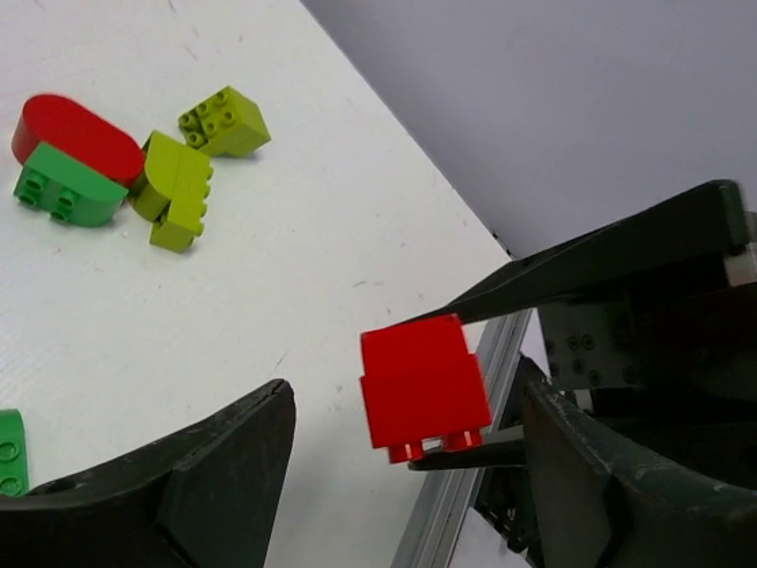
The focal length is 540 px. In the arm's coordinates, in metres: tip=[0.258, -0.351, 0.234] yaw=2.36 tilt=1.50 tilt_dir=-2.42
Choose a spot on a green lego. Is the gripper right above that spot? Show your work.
Green lego: at (225, 125)
Spot straight below the gripper: (406, 392)
Error right in the image: about -0.031 m
Error up in the image: about 0.267 m
Image right, in the arm's axes = (cos(yaw), sin(yaw)) = (cos(2.36), sin(2.36)) = (-0.710, 0.704)
Image up, in the arm's axes = (-sin(yaw), cos(yaw)) = (-0.704, -0.710)
Move = error right * image right + error up * image up = -0.031 * (-0.710, 0.704) + 0.267 * (-0.704, -0.710) = (-0.166, -0.211) m
New position = tip + move = (0.258, -0.351) + (-0.166, -0.211) = (0.092, -0.562) m
Distance to move = sqrt((-0.166)^2 + (-0.211)^2) = 0.268 m
Lined up (within 0.02 m)? 0.268 >= 0.02, so no
